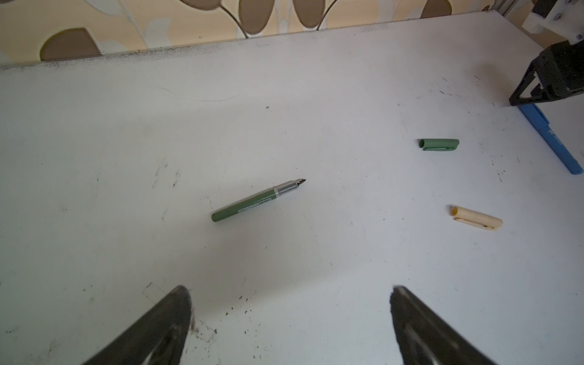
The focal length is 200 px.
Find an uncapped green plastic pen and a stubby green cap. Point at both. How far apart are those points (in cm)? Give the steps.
Uncapped green plastic pen: at (257, 199), depth ≈ 25.0 cm
Stubby green cap: at (439, 144), depth ≈ 30.4 cm
Difference across the image ≈ 27.2 cm
Depth difference = 30.4 - 25.0 = 5.4 cm
Straight-line distance = sqrt(difference across the image^2 + depth difference^2) = sqrt(27.2^2 + 5.4^2) = 27.7 cm
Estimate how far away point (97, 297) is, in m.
0.204
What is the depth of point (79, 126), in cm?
29.2
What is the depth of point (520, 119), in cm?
35.1
